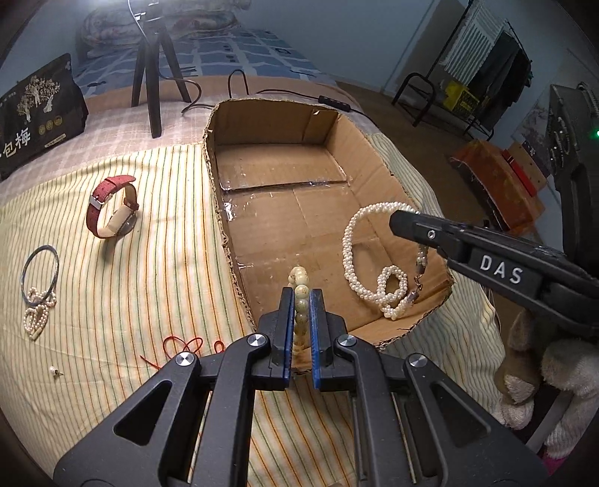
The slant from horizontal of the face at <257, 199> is 3 degrees.
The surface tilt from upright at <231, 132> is 8 degrees.
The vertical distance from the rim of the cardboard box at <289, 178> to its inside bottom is 5.5 centimeters.
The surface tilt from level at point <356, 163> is 83 degrees.
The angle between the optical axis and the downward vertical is 34 degrees.
